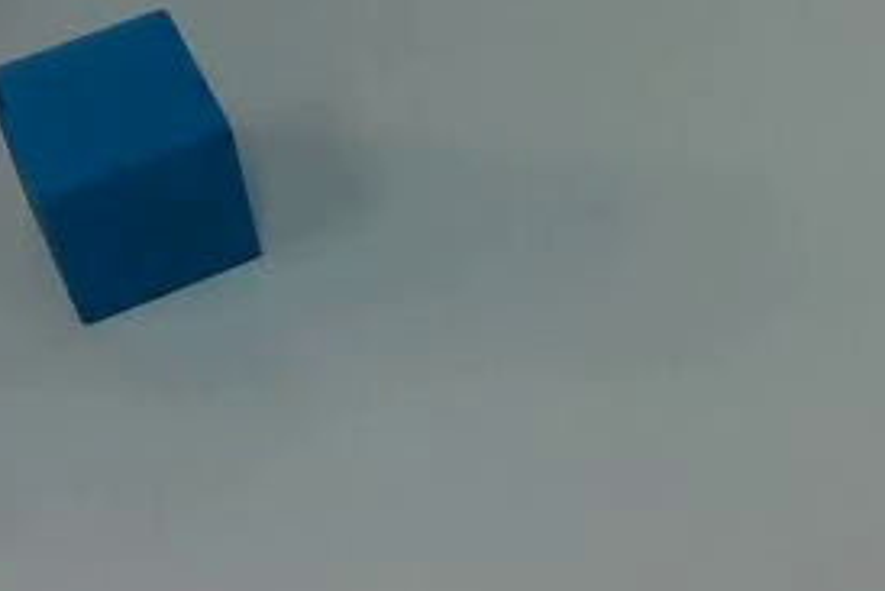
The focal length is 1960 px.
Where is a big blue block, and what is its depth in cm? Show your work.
Location: (111, 117)
Endpoints: (80, 41), (178, 287)
Size in pixels = √((178 - 80)² + (287 - 41)²) = 265 px
Actual size ≈ 6.6 cm
Depth = focal length · actual size / size in pixels = 1960 · 6.6 / 265 = 48.8 cm
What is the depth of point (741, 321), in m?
0.486
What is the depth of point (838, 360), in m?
0.477
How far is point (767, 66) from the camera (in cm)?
54.3
